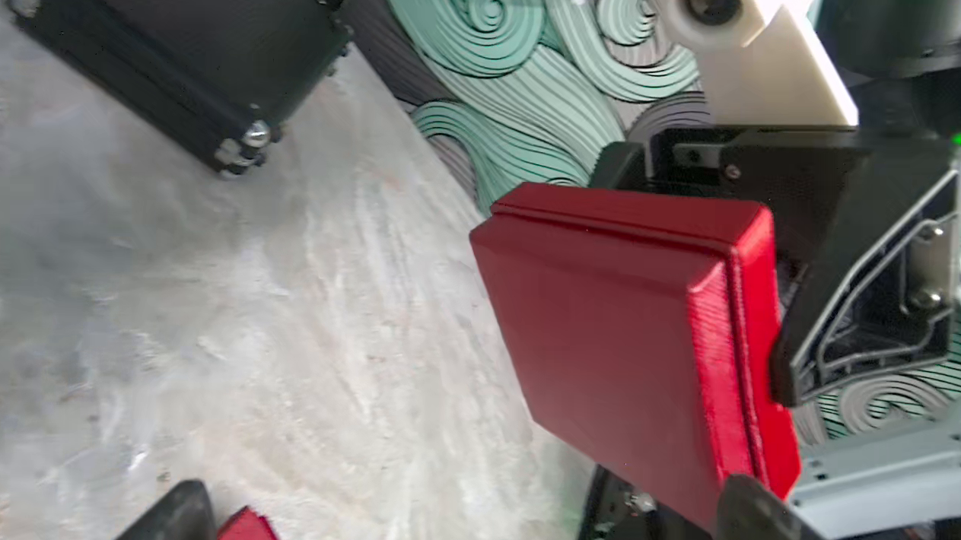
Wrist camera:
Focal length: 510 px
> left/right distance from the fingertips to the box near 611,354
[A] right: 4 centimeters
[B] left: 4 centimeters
[A] right: 4 centimeters
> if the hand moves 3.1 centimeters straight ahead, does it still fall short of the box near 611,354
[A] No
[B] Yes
[B] Yes
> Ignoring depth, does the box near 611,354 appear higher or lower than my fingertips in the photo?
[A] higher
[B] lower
[A] higher
